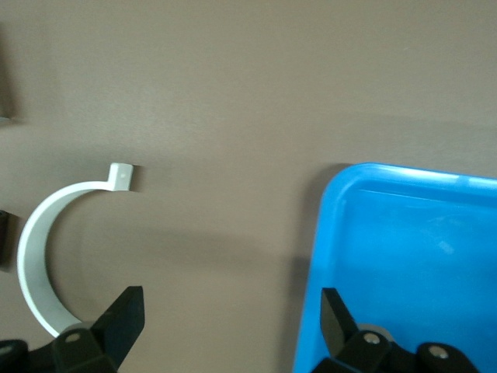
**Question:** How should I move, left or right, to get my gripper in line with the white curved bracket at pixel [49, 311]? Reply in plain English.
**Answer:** To center on the white curved bracket at pixel [49, 311], the arm must translate left.

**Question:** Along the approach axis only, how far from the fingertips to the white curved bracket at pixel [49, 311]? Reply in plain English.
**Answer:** In the pointing direction, the distance still to close between the jaws and the white curved bracket at pixel [49, 311] is 120 mm.

